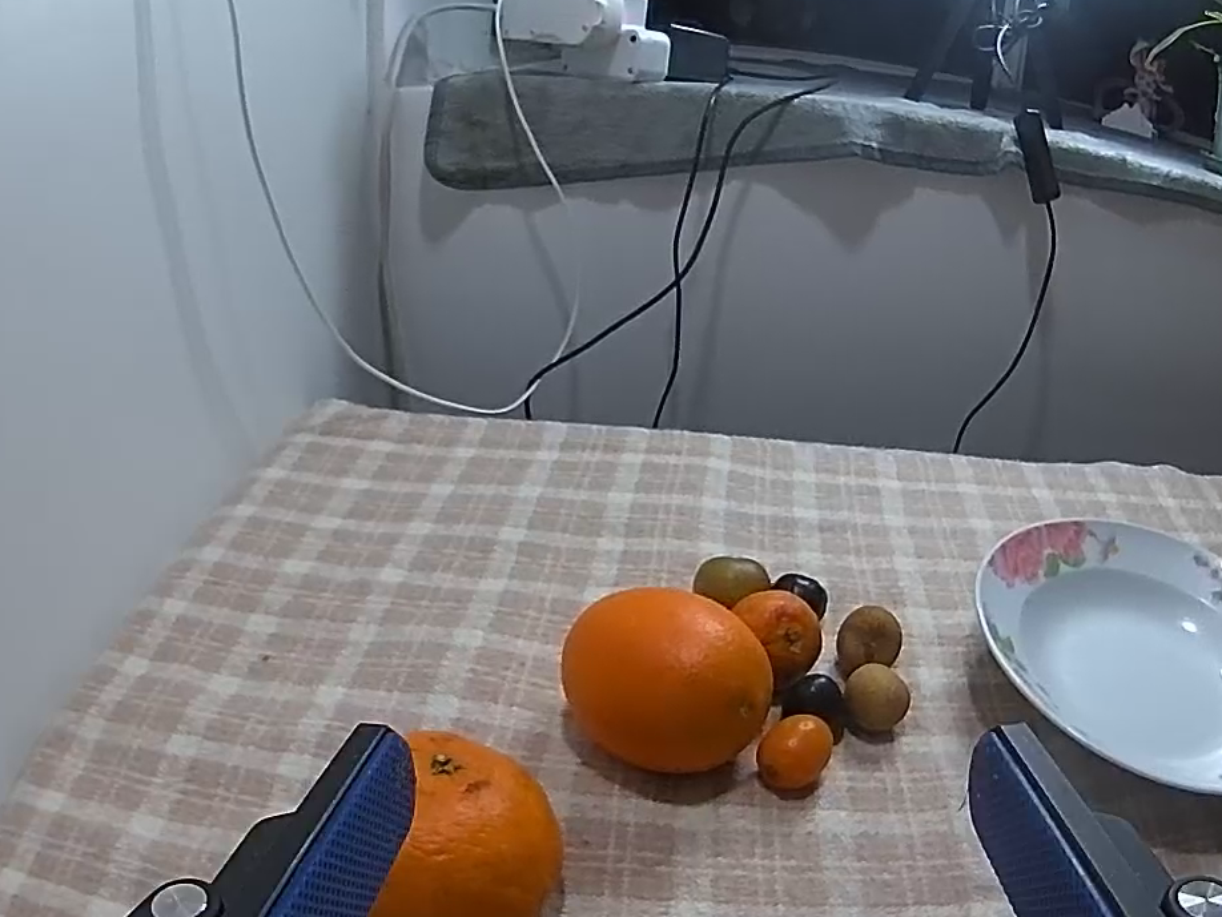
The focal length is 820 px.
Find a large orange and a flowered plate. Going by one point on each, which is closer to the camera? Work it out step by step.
Large orange: pixel (667, 676), depth ≈ 25.6 cm
Flowered plate: pixel (1141, 640), depth ≈ 34.0 cm
Compare the depths: 25.6 < 34.0
Answer: large orange
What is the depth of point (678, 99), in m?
0.52
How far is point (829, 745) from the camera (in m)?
0.28
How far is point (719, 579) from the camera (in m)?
0.34
